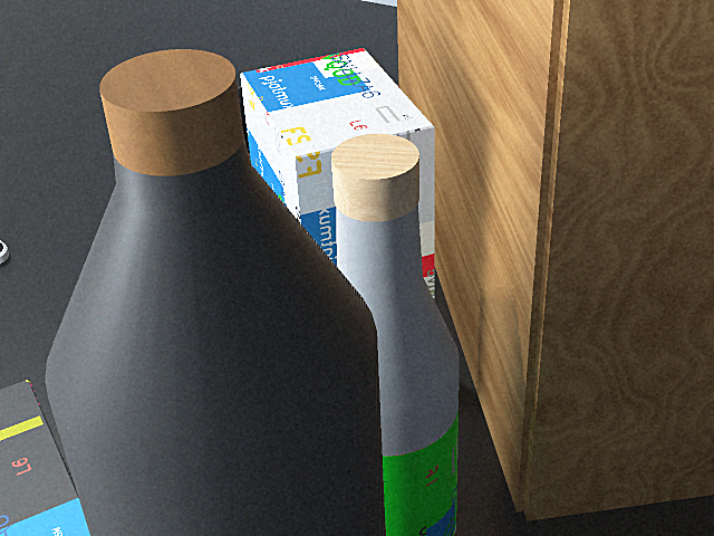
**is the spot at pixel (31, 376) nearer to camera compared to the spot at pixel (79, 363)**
nope

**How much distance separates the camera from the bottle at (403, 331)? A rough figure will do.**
~38 cm

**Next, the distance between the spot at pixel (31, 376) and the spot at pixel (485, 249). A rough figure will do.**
~28 cm

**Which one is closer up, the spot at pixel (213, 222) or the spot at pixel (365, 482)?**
the spot at pixel (213, 222)

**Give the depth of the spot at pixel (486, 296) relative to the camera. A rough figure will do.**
~53 cm

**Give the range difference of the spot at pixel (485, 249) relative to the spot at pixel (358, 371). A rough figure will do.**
~26 cm

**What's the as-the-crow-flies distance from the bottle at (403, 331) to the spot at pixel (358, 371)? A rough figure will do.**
~12 cm

